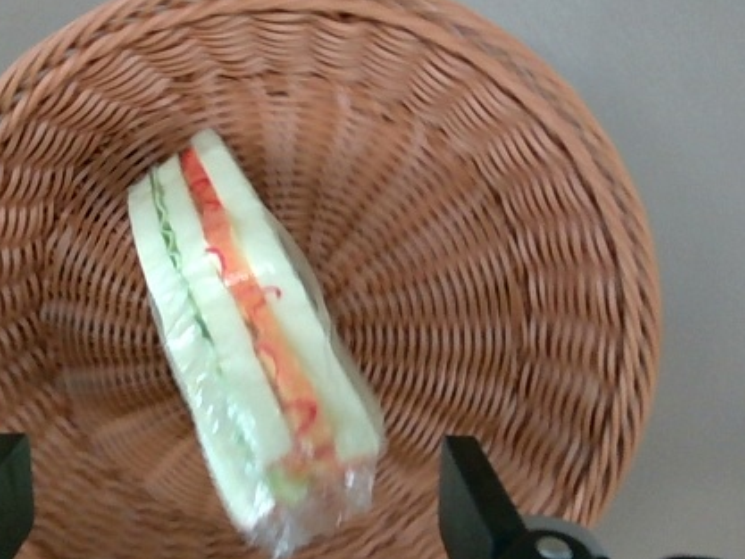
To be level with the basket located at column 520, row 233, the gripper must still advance 13cm.
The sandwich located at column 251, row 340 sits 6cm from the gripper's fingertips.
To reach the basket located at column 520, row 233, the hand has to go right.
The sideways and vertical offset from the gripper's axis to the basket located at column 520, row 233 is 11cm to the right and 3cm up.
